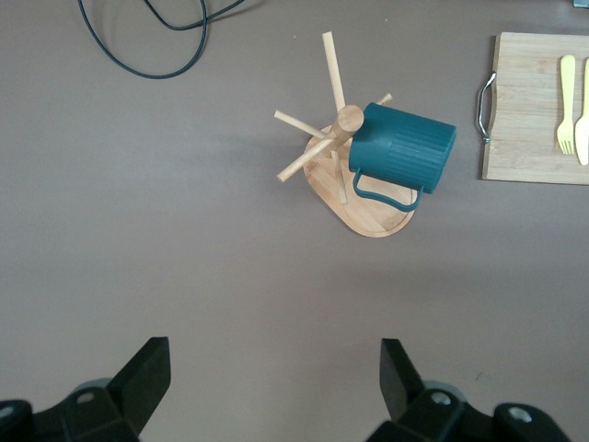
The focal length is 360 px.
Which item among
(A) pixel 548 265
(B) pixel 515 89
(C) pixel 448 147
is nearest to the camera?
(C) pixel 448 147

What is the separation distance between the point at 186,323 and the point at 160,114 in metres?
0.373

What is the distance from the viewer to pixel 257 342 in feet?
2.135

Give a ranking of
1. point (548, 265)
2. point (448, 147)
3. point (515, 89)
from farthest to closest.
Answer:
point (548, 265) > point (515, 89) > point (448, 147)

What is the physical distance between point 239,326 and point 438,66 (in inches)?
22.45

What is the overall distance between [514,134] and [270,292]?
0.497m

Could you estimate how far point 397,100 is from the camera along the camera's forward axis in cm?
60.7

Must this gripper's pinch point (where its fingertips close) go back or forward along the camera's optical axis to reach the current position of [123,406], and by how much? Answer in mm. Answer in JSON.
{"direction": "back", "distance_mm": 50}

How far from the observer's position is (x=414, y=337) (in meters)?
0.647

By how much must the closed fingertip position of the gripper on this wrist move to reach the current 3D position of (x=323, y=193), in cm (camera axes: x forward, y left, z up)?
(44.8, -5.5, 11.5)

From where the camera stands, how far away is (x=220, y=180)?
623 mm

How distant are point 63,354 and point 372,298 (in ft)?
1.897

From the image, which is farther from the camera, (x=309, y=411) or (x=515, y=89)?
(x=309, y=411)

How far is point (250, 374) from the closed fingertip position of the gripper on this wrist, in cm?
54.3

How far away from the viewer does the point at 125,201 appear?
0.628 metres

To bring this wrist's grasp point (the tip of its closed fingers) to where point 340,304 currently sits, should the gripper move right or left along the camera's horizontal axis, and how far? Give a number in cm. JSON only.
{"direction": "right", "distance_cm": 8.9}

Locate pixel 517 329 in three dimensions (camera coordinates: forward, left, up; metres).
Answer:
(0.644, -0.401, -0.190)

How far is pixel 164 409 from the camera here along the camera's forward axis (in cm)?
66.6

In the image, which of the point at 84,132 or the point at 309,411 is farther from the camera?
the point at 309,411

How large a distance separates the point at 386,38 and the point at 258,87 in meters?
0.233

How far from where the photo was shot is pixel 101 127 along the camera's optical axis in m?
0.616

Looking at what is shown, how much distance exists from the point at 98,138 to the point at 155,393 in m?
0.601

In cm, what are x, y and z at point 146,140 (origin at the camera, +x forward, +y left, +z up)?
(61.7, 26.2, 14.7)

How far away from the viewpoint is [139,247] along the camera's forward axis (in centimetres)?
63.5

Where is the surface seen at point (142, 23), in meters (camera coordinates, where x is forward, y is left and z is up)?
(0.596, 0.262, 0.340)

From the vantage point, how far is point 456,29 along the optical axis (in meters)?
0.594

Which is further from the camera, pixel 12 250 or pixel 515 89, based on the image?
pixel 12 250
